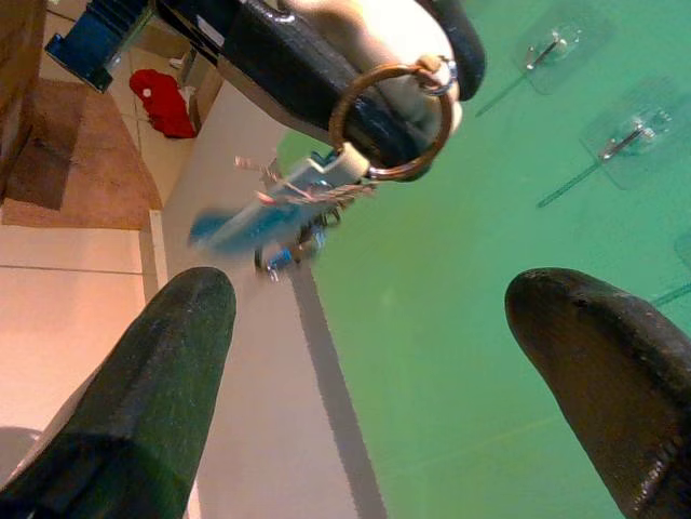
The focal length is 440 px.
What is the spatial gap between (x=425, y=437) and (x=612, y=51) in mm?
307

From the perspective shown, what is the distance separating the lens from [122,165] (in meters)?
1.081

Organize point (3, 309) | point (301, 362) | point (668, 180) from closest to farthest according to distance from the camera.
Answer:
point (668, 180) < point (301, 362) < point (3, 309)

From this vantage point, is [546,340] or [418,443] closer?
[546,340]

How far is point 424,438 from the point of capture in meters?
0.348

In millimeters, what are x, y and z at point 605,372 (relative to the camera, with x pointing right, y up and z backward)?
(43, -20, -71)

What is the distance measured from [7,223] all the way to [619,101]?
3.394 feet

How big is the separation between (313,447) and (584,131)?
392 millimetres

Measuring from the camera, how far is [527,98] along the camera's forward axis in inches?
12.64

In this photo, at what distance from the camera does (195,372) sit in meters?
0.072

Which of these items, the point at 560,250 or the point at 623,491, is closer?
the point at 623,491

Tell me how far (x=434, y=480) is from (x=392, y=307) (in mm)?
142

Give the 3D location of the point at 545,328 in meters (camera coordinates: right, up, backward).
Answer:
(0.041, -0.015, -0.088)

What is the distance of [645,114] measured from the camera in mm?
263

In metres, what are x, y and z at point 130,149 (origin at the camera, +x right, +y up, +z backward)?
(-0.554, 0.266, -1.122)

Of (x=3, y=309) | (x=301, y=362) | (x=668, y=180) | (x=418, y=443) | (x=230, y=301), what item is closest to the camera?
(x=230, y=301)

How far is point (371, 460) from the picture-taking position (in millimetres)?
389

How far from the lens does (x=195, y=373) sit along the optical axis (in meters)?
0.072

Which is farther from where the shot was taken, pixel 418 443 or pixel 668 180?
pixel 418 443

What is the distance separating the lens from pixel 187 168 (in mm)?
891

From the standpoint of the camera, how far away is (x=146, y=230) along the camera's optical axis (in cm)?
100.8

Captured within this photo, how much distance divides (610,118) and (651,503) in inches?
10.90

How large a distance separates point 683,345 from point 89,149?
122.4 cm
